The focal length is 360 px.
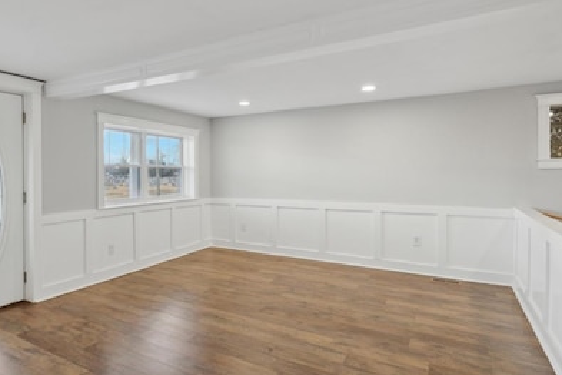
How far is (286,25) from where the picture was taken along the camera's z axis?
2463 mm

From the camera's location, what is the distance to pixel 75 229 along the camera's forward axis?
3901 mm

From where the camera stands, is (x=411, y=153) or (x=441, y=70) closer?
(x=441, y=70)

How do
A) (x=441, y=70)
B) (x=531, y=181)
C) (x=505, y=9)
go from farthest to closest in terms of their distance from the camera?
(x=531, y=181) > (x=441, y=70) > (x=505, y=9)

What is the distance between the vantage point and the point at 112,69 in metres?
3.21

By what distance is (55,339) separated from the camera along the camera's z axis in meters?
2.70

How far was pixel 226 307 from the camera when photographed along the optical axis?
3614 mm

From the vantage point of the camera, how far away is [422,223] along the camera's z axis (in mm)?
5104

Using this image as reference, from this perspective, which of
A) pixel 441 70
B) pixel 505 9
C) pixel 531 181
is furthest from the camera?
pixel 531 181

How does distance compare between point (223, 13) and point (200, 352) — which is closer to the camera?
point (223, 13)

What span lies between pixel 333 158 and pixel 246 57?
316 centimetres

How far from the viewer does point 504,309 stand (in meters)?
3.91

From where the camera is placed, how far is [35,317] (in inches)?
122

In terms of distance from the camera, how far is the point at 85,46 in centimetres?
266

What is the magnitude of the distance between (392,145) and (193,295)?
11.0 ft

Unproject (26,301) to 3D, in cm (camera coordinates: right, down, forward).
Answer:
(-272, 121, 347)

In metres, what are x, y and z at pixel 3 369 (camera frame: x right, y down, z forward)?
(-1.92, 1.26, 2.24)

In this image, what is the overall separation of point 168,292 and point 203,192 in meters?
2.63

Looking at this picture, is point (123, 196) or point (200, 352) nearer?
point (200, 352)

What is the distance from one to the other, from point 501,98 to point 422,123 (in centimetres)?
86

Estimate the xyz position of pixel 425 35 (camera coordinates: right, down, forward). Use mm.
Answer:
(848, -927, 2296)

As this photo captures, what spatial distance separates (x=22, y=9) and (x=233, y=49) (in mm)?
1416

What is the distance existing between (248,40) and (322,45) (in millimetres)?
560
